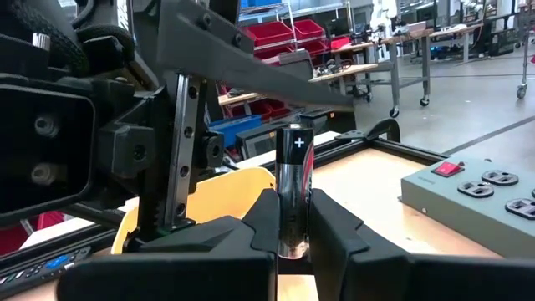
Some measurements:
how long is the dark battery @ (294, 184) My estimate is 0.049 m.
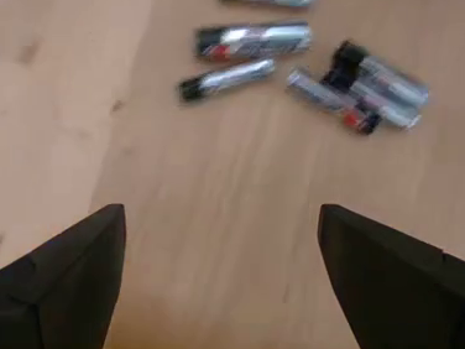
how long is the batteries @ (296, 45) My estimate is 0.050 m.
